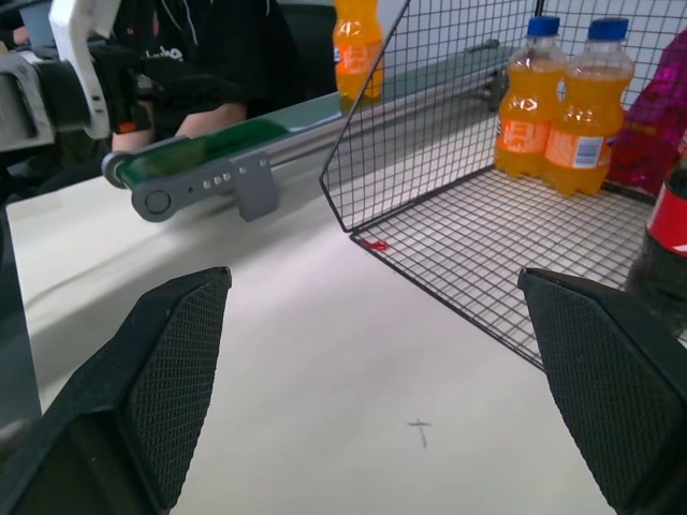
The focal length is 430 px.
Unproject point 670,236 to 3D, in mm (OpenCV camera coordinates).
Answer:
(201, -12, 255)

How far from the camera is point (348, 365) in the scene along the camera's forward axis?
28.8 cm

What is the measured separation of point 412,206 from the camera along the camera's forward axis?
448mm

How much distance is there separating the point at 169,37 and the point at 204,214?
52.3cm

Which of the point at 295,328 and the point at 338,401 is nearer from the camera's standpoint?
the point at 338,401

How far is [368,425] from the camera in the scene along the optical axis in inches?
9.85

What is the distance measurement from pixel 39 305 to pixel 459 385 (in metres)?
0.359

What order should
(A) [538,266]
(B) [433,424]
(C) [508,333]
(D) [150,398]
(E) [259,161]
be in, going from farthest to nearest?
1. (E) [259,161]
2. (A) [538,266]
3. (C) [508,333]
4. (B) [433,424]
5. (D) [150,398]

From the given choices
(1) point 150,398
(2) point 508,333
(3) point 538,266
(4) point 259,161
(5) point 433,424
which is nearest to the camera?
(1) point 150,398

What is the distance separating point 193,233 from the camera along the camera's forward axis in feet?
1.458

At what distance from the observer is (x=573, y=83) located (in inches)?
15.26

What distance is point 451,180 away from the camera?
49.0cm

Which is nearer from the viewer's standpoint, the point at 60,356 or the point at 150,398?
the point at 150,398

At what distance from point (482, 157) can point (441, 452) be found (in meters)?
0.402

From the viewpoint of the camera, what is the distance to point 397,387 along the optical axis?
27.0 cm

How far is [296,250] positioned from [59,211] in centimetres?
33.0

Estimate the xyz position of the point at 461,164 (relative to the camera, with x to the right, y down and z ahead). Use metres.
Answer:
(0.150, -0.113, 0.524)

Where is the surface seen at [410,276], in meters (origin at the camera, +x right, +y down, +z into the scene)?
(0.060, 0.017, 0.357)

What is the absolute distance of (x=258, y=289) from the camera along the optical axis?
36.2 cm

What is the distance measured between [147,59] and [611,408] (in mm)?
374

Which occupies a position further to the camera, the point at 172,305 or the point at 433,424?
the point at 433,424

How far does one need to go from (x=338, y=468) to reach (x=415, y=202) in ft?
0.965

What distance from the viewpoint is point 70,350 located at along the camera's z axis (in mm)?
322
